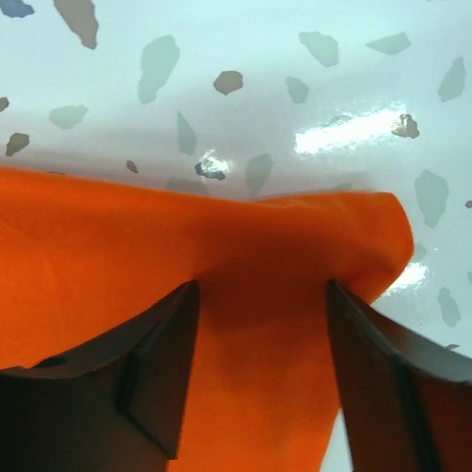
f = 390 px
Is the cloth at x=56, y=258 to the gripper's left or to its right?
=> Left.
